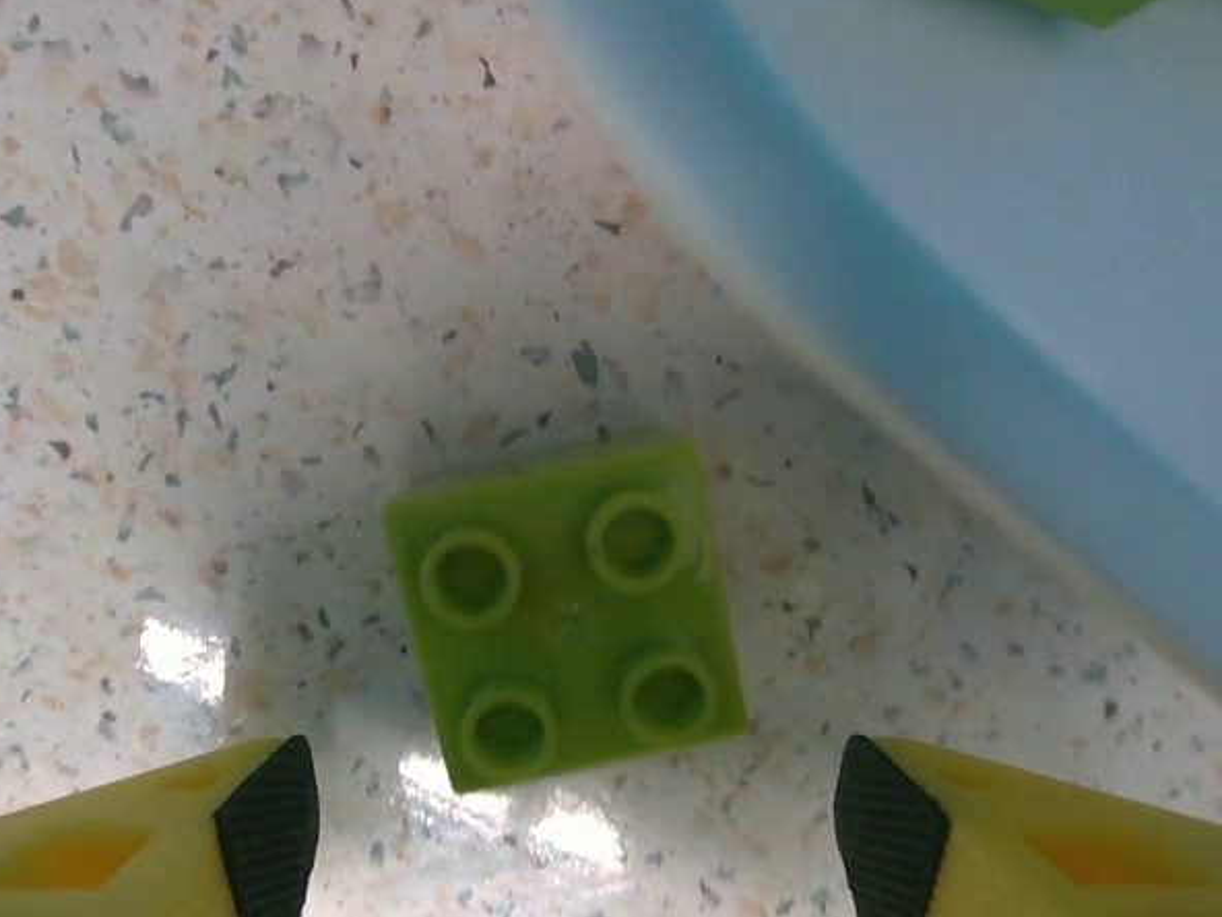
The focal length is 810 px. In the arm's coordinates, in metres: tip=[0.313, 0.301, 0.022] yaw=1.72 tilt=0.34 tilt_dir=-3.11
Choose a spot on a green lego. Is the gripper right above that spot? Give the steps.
Green lego: at (566, 610)
Spot straight below the gripper: (572, 740)
Gap right in the image ≈ -0.002 m
Gap up in the image ≈ 0.023 m
Image right, in the arm's axes = (cos(yaw), sin(yaw)) = (cos(1.72), sin(1.72)) = (-0.149, 0.989)
Image up, in the arm's axes = (-sin(yaw), cos(yaw)) = (-0.989, -0.149)
Move = gap right × image right + gap up × image up = -0.002 × (-0.149, 0.989) + 0.023 × (-0.989, -0.149) = (-0.022, -0.005) m
Target = tip + move = (0.313, 0.301) + (-0.022, -0.005) = (0.291, 0.296) m
Distance to move = √((-0.022)² + (-0.005)²) = 0.023 m
Lined up (within 0.02 m)? 0.023 ≥ 0.02, so no
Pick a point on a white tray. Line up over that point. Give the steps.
White tray: at (892, 265)
Spot straight below the gripper: (572, 740)
Gap right in the image ≈ 0.036 m
Gap up in the image ≈ 0.058 m
Image right, in the arm's axes = (cos(yaw), sin(yaw)) = (cos(1.72), sin(1.72)) = (-0.149, 0.989)
Image up, in the arm's axes = (-sin(yaw), cos(yaw)) = (-0.989, -0.149)
Move = gap right × image right + gap up × image up = 0.036 × (-0.149, 0.989) + 0.058 × (-0.989, -0.149) = (-0.063, 0.027) m
Target = tip + move = (0.313, 0.301) + (-0.063, 0.027) = (0.250, 0.328) m
Distance to move = √((-0.063)² + 0.027²) = 0.069 m
Already lined up (within 0.02 m)? 0.069 ≥ 0.02, so no
